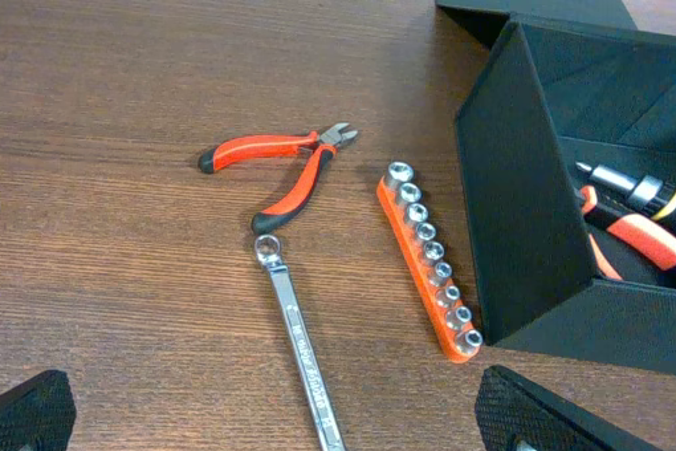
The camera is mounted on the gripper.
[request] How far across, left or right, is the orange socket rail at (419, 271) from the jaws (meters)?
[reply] Right 0.080 m.
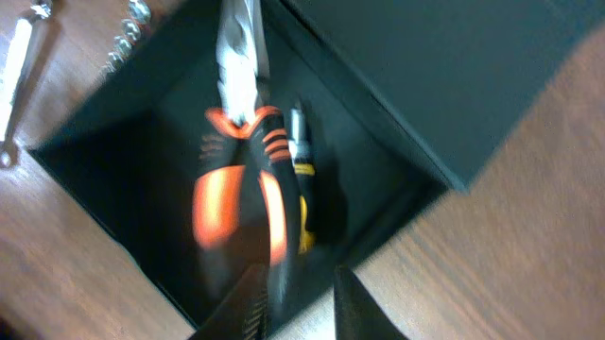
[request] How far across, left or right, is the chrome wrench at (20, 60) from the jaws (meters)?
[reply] Left 0.254 m.
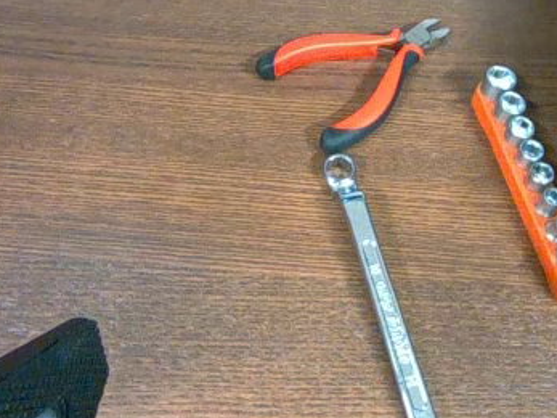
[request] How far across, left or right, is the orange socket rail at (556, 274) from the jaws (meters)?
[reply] Right 0.088 m.
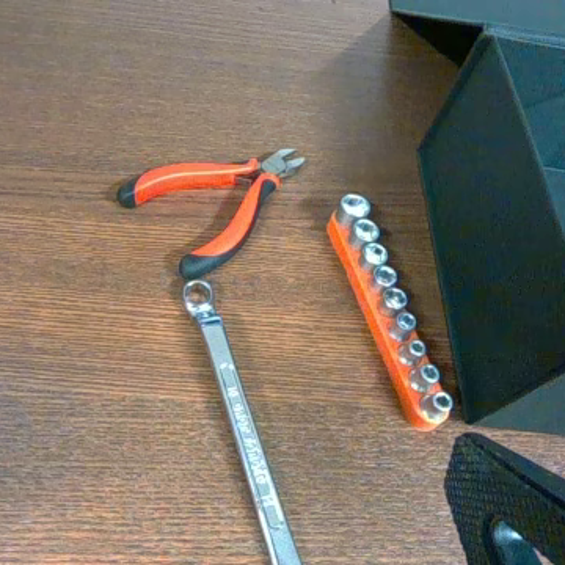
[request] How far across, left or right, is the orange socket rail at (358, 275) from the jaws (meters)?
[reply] Right 0.074 m.
